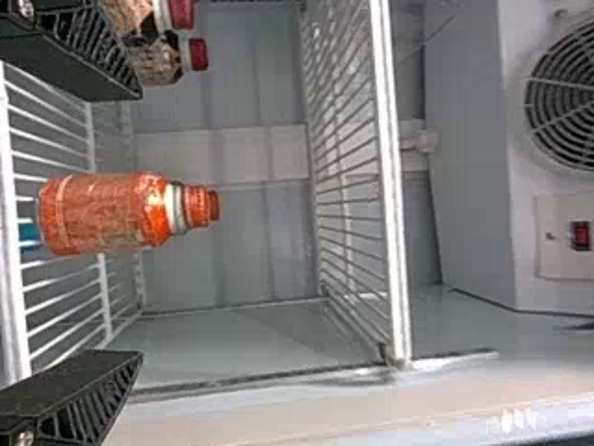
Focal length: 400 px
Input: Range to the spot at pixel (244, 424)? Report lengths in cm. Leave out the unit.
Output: 27.6
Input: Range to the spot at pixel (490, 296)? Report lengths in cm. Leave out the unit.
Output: 52.8
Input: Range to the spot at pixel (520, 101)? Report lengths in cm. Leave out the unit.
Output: 45.3
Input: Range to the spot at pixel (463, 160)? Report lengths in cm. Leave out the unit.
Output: 56.0
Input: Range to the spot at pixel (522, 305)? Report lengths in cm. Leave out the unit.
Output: 47.6
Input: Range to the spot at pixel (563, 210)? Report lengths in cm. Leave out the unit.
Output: 45.1
